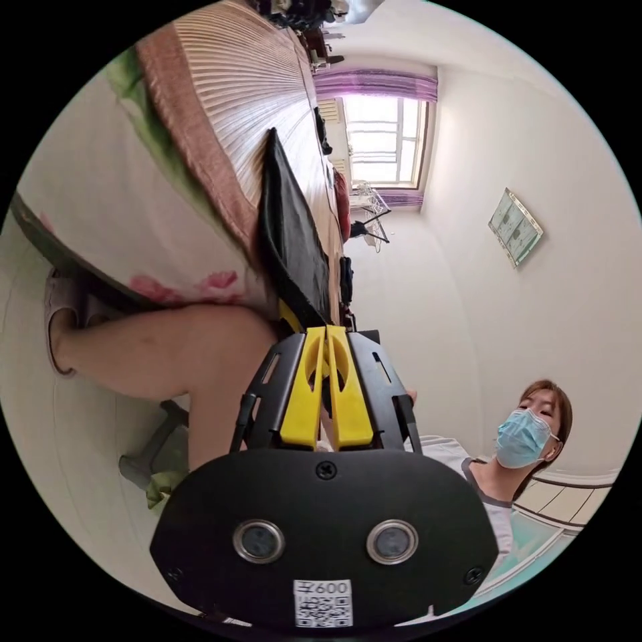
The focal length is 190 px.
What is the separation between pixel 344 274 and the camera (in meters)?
1.68

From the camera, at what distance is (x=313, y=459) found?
0.163ft

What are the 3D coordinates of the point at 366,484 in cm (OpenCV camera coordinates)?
(1.2, 4.6, 4.3)

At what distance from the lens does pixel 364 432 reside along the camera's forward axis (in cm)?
6.4

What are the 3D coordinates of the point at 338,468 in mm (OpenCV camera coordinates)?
(4, 43, 47)

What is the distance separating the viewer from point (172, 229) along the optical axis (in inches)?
6.60

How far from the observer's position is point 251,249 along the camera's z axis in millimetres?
269

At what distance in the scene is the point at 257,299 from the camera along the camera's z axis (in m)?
0.34

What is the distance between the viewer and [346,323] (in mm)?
1591

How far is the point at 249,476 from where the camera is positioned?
4.3 centimetres

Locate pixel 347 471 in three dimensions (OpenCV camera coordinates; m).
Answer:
(0.007, 0.043, 0.046)

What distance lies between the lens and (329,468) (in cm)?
4.9

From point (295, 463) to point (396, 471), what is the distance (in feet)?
0.10
